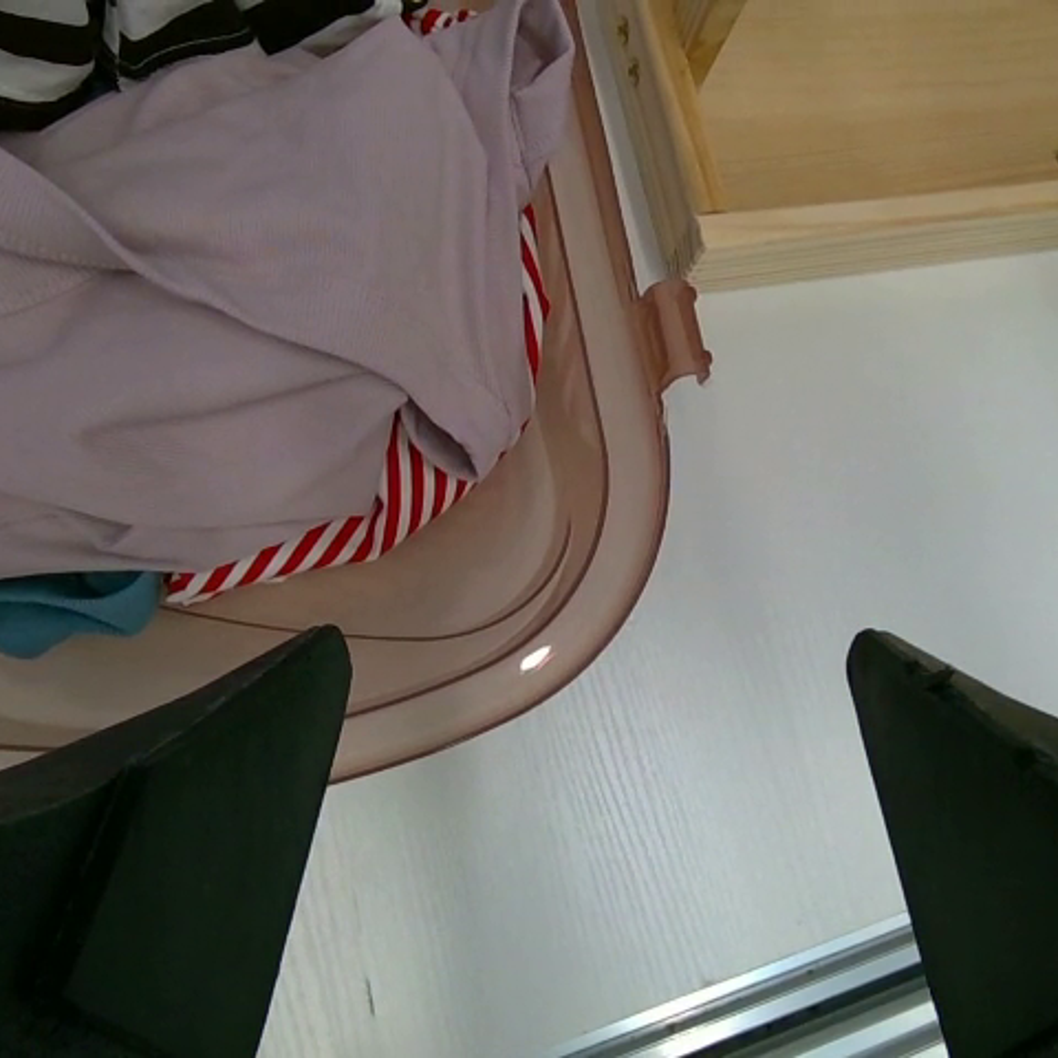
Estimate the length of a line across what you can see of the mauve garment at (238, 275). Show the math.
True span: about 17.5 cm
Endpoints: (227, 56), (252, 552)
Span in the image = sqrt((252 - 227)^2 + (552 - 56)^2) = 497 px
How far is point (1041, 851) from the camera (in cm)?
8.6
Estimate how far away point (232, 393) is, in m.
0.27
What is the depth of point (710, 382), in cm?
42.6
